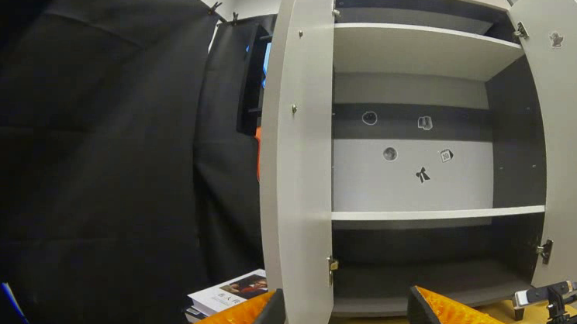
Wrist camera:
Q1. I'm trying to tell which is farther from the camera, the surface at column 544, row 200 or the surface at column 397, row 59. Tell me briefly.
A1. The surface at column 397, row 59 is further.

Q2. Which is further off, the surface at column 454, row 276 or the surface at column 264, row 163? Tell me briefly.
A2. The farther one is the surface at column 454, row 276.

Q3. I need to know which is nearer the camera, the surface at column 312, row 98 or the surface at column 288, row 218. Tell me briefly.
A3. The surface at column 288, row 218 is closest.

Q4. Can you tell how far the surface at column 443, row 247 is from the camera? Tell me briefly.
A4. Around 54.6 centimeters.

